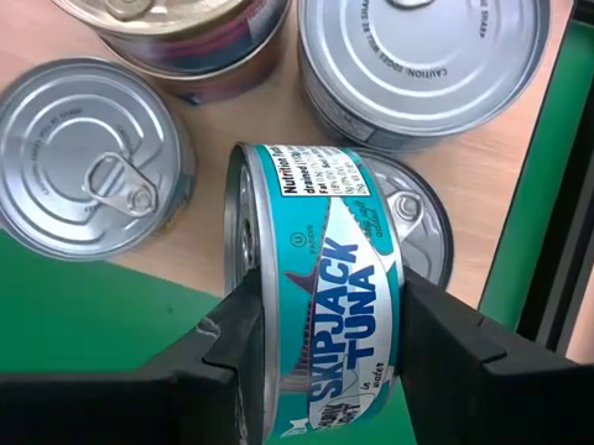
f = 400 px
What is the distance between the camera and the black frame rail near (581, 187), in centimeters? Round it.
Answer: approximately 23cm
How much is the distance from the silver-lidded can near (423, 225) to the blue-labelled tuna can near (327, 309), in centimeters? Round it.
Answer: approximately 9cm
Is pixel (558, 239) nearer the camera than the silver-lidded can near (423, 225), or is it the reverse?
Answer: the silver-lidded can near (423, 225)
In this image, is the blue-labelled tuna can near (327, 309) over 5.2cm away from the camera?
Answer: yes
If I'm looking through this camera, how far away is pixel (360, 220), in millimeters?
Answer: approximately 96mm
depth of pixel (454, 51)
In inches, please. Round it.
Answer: approximately 5in
